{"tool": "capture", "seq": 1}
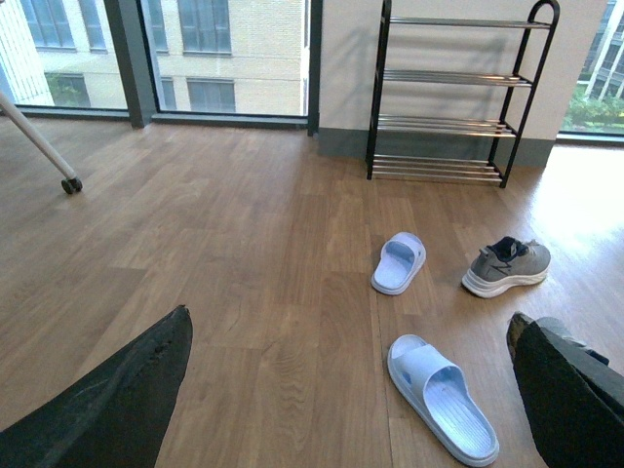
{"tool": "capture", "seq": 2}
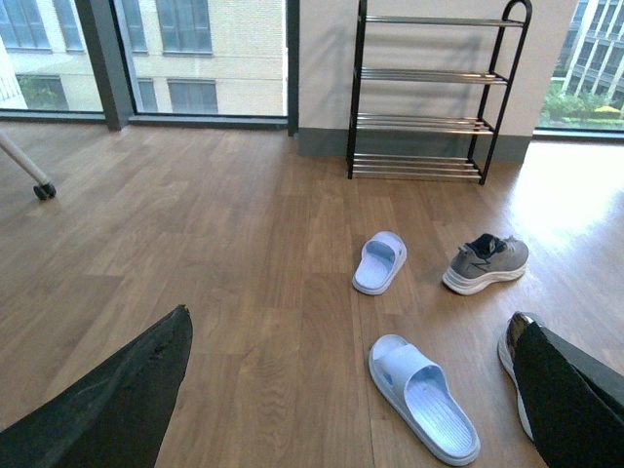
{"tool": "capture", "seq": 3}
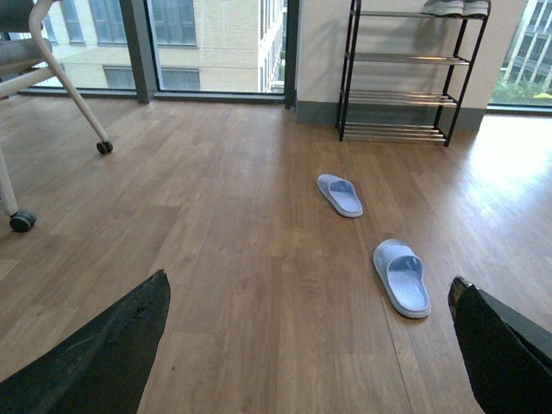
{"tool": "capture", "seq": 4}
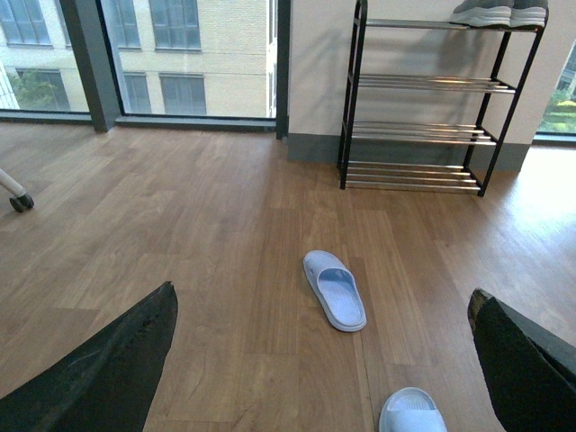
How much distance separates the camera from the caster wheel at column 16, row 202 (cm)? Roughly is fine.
Roughly 113cm from the viewpoint.
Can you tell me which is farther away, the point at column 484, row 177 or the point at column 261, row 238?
The point at column 484, row 177, I'd say.
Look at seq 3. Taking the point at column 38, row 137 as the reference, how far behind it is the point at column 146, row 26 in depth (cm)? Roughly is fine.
Something like 32cm.
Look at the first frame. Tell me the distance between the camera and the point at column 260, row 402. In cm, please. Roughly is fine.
Close to 64cm.
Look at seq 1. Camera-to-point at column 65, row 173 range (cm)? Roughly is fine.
It's roughly 134cm from the lens.
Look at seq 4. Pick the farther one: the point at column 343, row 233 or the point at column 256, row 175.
The point at column 256, row 175 sits farther back.
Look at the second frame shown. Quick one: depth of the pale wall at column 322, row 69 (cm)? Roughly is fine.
Somewhere near 139cm.
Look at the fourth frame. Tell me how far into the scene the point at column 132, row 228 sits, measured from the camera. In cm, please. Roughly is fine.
It's 103cm away.
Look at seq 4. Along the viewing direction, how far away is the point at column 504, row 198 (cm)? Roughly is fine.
The depth is 123cm.
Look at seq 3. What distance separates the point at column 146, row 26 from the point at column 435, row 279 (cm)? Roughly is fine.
roughly 195cm
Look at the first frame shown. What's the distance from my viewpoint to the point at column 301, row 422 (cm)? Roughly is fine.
I'd say 62cm.
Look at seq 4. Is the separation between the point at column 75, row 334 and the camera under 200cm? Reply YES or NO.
YES
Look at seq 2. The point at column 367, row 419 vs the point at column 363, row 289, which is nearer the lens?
The point at column 367, row 419, it seems.
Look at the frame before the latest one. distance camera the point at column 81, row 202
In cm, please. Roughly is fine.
110cm from the camera.
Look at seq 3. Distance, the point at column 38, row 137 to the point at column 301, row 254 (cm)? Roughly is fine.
About 142cm apart.
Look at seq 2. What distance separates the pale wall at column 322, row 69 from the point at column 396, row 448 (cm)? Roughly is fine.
Looks like 123cm.
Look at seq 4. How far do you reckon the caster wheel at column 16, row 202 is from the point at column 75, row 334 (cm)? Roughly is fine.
approx 67cm
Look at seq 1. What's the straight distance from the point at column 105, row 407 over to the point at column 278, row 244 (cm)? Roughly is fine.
It's about 99cm.
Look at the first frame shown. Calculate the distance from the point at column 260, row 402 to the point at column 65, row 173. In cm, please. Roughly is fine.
My estimate is 115cm.
